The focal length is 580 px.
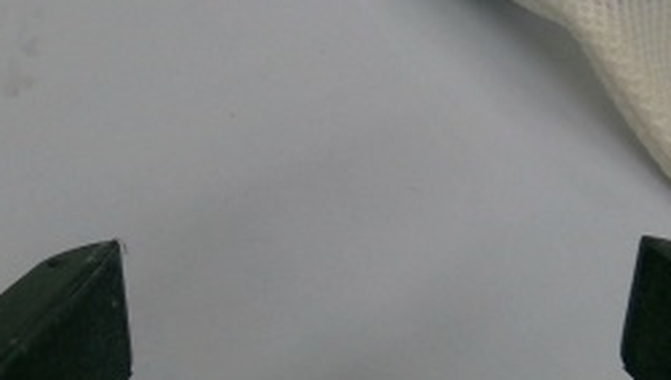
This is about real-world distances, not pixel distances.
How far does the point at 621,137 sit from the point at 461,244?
2.81 inches

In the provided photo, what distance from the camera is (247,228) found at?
0.567 feet

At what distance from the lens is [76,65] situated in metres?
0.22

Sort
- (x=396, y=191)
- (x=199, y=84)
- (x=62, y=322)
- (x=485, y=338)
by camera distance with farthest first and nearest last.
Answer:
(x=199, y=84) → (x=396, y=191) → (x=485, y=338) → (x=62, y=322)

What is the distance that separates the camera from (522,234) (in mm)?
171

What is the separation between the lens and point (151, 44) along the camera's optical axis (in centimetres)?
22.8

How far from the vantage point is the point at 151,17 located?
0.783 ft

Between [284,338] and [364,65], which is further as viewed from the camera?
[364,65]

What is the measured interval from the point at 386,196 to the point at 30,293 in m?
0.12

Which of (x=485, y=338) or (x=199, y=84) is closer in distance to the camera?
(x=485, y=338)

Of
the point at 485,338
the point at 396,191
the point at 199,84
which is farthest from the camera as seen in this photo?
the point at 199,84

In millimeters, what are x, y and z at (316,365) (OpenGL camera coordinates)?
(-5, -45, -146)

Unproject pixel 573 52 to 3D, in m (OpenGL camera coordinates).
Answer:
(0.088, 0.051, -0.222)

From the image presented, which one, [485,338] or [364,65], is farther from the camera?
[364,65]

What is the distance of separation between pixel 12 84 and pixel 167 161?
76mm

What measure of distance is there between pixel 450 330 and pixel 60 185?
0.13 metres

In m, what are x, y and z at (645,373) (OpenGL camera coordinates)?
(0.049, -0.029, -0.091)

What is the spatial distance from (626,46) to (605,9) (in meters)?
0.01

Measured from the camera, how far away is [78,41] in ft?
0.75

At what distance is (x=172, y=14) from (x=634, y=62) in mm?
171

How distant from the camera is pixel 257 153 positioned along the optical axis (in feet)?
0.63

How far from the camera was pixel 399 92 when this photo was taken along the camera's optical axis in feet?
0.69

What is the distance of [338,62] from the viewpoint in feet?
0.72
